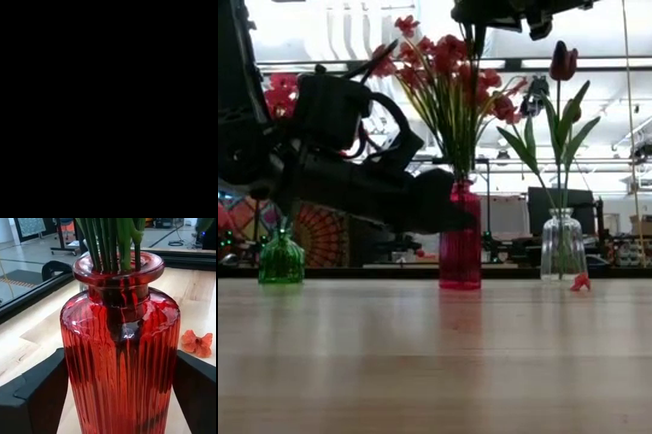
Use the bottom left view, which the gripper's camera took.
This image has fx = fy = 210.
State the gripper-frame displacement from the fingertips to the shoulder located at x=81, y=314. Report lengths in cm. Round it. Left 2 centimeters, up 3 centimeters and back 2 centimeters.
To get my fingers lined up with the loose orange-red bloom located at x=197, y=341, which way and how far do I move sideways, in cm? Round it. Right 10 centimeters.
